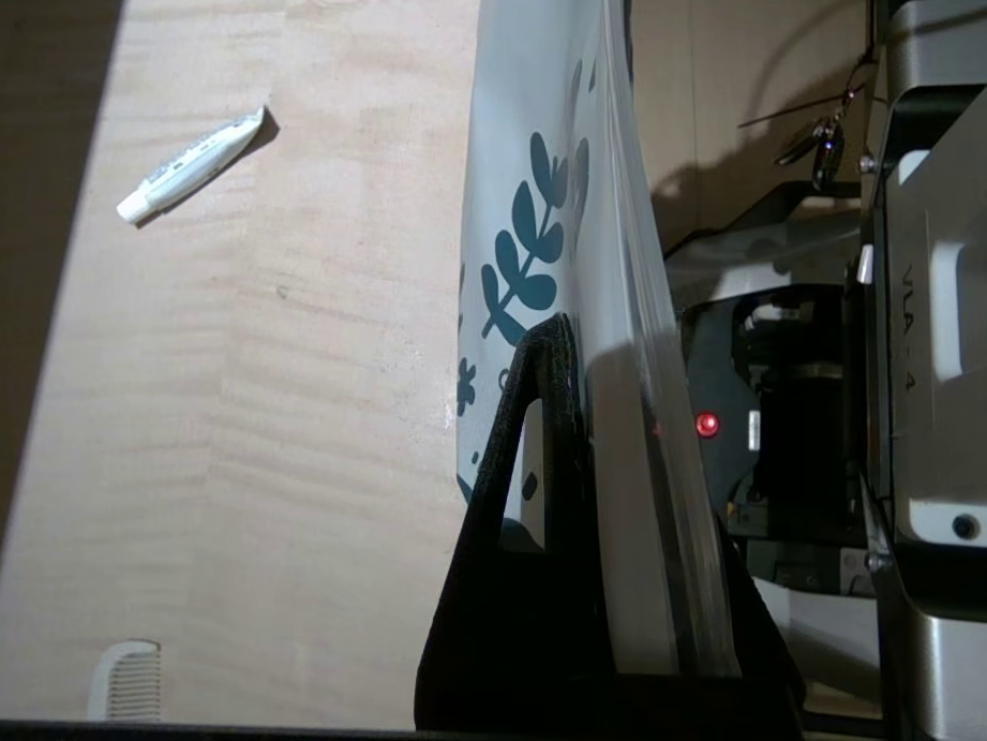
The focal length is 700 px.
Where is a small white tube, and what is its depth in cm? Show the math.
Pixel: (190, 169)
Endpoints: (122, 217), (269, 114)
Size in the image = √((269 - 122)² + (217 - 114)²) = 179 px
Real size ≈ 7.2 cm
Distance = focal length · real size / size in the image = 700 · 7.2 / 179 = 28.2 cm
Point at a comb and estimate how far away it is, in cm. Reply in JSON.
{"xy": [126, 678], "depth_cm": 24.9}
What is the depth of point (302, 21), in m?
0.299
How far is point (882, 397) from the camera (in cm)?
35.5
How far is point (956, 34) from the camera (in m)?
0.356
